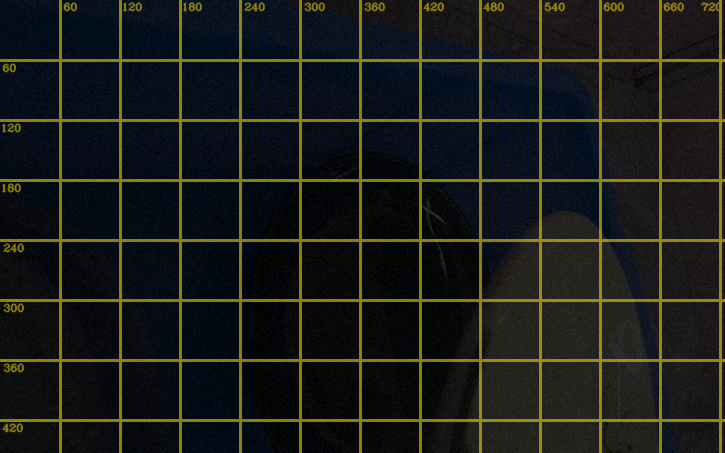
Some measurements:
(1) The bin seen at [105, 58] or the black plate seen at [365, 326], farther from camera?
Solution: black plate
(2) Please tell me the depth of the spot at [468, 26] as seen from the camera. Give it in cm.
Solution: 35.9
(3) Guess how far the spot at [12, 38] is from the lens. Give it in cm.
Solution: 10.4
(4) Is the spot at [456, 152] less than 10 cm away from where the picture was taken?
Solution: no
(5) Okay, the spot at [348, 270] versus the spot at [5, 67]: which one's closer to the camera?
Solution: spot at [5, 67]
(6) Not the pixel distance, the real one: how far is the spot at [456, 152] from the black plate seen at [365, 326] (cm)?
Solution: 11.2
